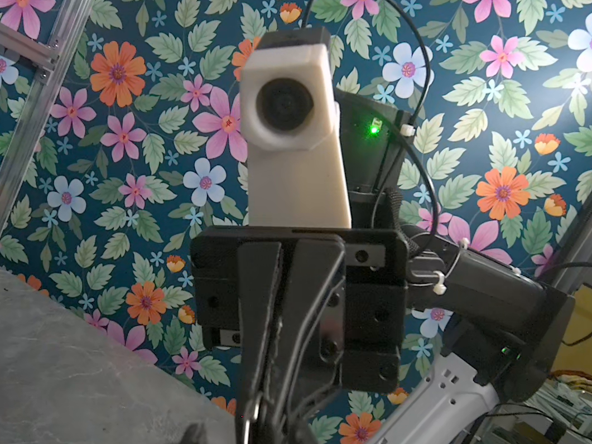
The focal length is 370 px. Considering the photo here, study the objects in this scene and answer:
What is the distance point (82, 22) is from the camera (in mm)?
705

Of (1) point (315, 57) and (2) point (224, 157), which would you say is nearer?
(1) point (315, 57)

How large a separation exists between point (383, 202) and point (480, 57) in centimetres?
57.1

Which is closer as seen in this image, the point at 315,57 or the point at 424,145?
the point at 315,57

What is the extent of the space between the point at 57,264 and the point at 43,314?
0.465ft

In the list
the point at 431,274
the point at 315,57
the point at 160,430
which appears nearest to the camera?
the point at 315,57

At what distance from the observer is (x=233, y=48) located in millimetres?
712

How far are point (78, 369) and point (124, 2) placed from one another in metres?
0.647

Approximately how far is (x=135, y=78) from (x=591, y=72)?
0.815 m

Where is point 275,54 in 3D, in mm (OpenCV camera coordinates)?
(-9, -58, 140)

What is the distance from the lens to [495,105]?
2.327ft

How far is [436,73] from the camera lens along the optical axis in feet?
2.320

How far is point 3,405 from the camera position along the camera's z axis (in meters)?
0.435

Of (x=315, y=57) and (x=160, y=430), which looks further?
(x=160, y=430)

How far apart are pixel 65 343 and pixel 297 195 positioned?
61.8 cm

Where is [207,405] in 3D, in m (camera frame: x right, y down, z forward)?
(-0.168, 0.318, 0.672)

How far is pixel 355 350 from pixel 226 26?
68.7cm

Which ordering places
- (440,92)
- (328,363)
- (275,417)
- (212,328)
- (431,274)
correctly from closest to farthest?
1. (275,417)
2. (328,363)
3. (212,328)
4. (431,274)
5. (440,92)

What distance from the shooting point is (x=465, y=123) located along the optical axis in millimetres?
713

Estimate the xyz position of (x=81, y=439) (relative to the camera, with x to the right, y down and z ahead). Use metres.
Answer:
(-0.286, 0.271, 0.460)

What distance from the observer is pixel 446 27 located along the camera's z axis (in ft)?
2.299

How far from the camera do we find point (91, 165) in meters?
0.732

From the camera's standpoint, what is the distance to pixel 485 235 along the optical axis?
0.727 metres
